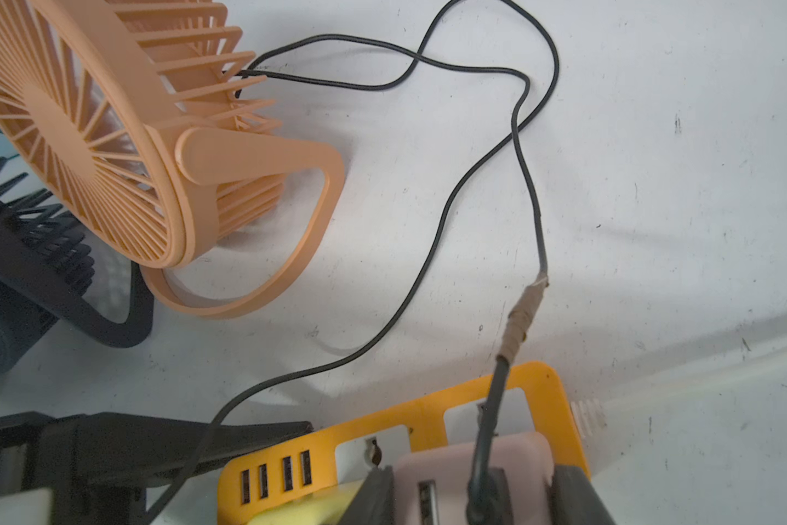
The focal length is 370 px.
Which side edge, left or right, would the pink adapter leave the frame through if it took the longest horizontal path out?
Answer:
left
Seen from the wrist camera, if a straight sideways move brings the gripper against the orange desk fan, which side of the orange desk fan, left or right, gets touched?
Answer:
right
With pixel rows counted downward from the top edge, which has the smaller row number, the pink adapter or the orange desk fan?
Answer:
the orange desk fan
Suppose a sound pulse were emitted from the camera. Which would it hit sooner, the pink adapter or the orange desk fan?
Answer:
the pink adapter
Moving straight at a fixed speed, which of the strip or the pink adapter would take the camera fewer seconds to touch?
Answer:
the pink adapter
Trimming the picture strip by strip from its top, does the orange desk fan survive longer than the strip?
Answer:
no
